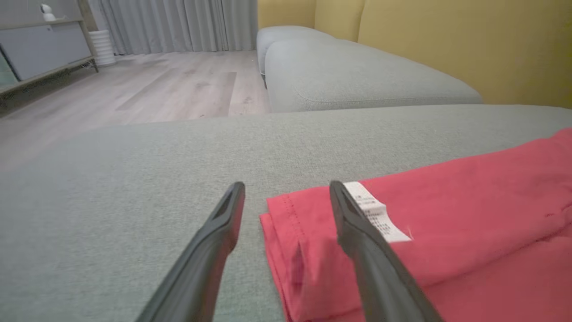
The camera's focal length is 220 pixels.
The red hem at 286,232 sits 144 millimetres from the camera.
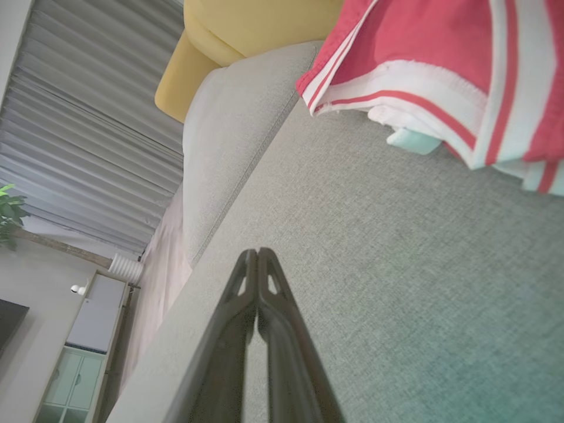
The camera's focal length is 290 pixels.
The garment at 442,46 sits 132 millimetres from the camera.
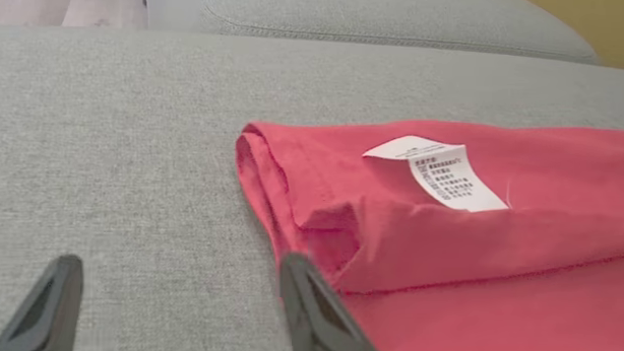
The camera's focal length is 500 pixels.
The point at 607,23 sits 847 millimetres from the camera.
